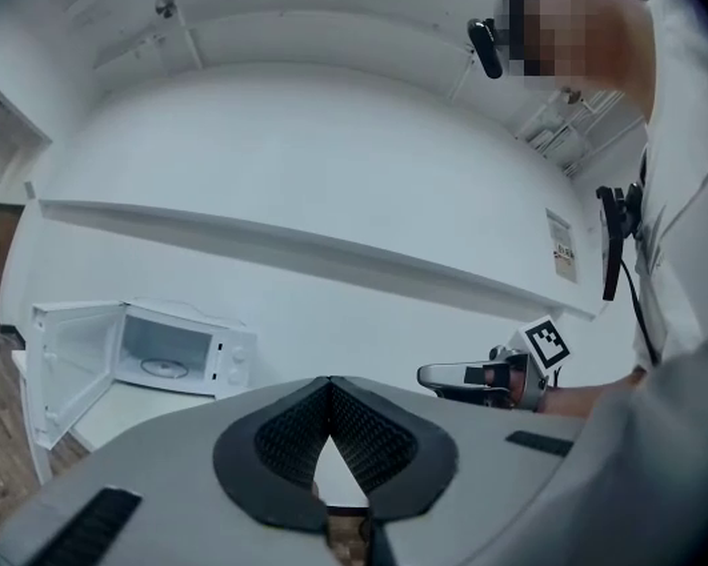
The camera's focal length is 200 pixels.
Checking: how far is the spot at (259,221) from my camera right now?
833 mm.
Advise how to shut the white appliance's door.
Push its free edge gently toward the body.
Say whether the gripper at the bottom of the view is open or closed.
Closed, with its tips touching.
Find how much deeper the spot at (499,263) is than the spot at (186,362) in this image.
415 mm.
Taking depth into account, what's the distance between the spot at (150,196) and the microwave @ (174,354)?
910 mm.
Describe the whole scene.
A white microwave with its door open sits on a white surface against a plain white wall. A large gripper with black textured pads fills the bottom of the view. On the right, a person in light clothing has a hand at another gripper device, which carries a black-and-white square marker.
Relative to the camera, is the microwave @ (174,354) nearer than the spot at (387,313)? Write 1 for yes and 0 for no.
1
